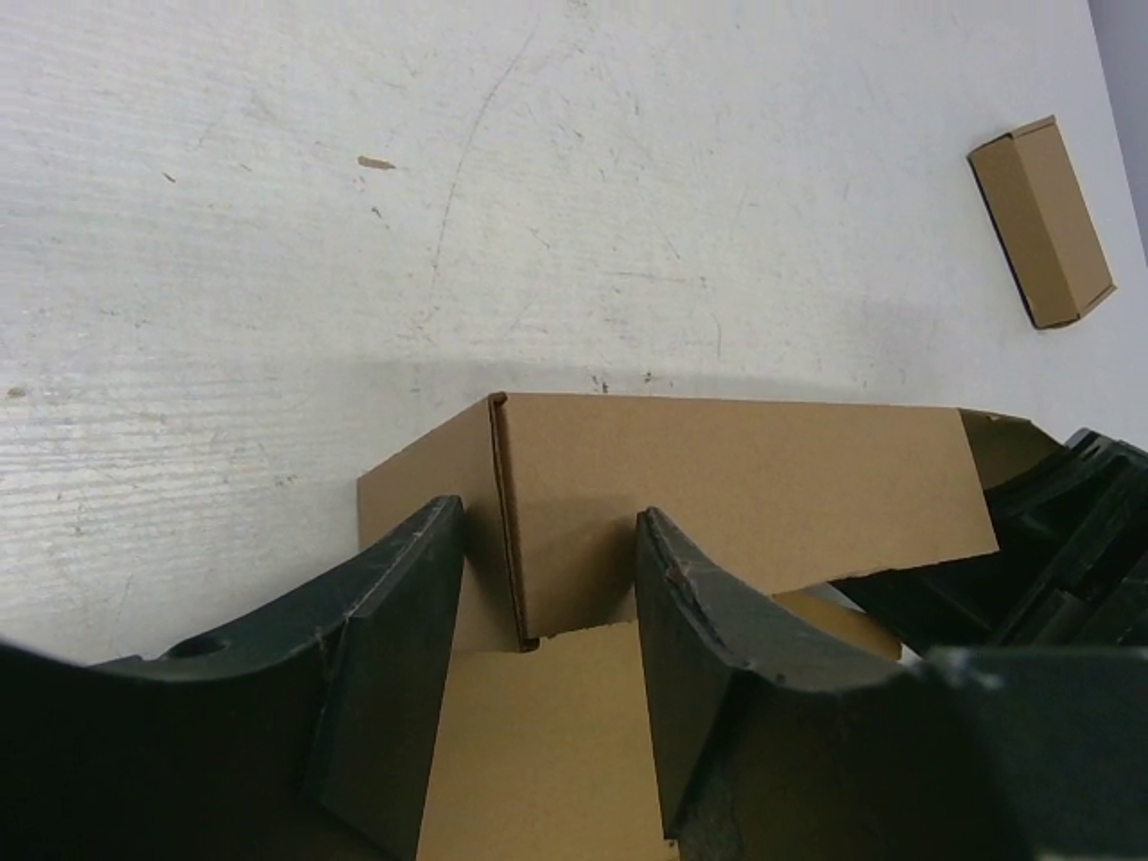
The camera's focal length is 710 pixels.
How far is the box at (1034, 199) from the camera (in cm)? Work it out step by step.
Physical size: about 12.8 cm
Opposite edges: (1010, 133), (1079, 318)
Apparent size = sqrt((1079 - 1010)^2 + (318 - 133)^2) = 197 px
Depth = focal length * physical size / apparent size = 710 * 12.8 / 197 = 46.1 cm
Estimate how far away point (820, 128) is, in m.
0.379
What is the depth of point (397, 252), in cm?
23.2
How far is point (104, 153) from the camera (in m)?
0.190
